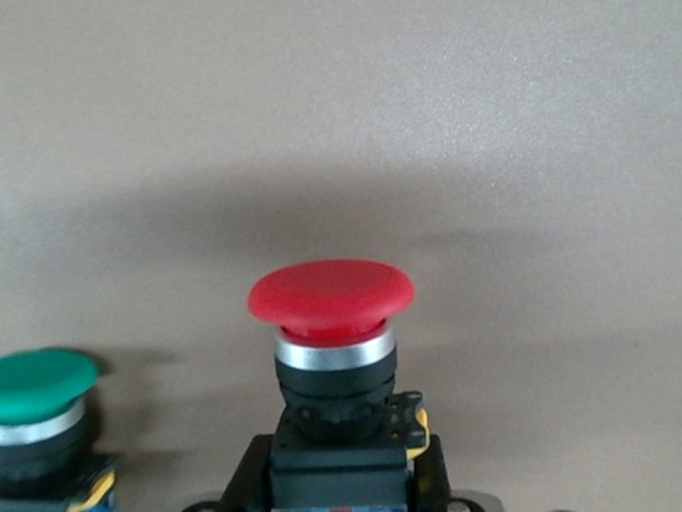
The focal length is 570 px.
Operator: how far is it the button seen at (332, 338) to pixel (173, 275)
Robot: 8.5 centimetres
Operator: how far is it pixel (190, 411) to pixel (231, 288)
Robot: 4.7 centimetres
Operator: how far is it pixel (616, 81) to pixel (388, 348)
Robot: 11.5 centimetres
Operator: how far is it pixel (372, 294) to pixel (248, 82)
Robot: 9.0 centimetres
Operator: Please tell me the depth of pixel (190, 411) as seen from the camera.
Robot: 20.3 centimetres
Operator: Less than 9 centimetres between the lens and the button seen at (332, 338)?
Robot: no
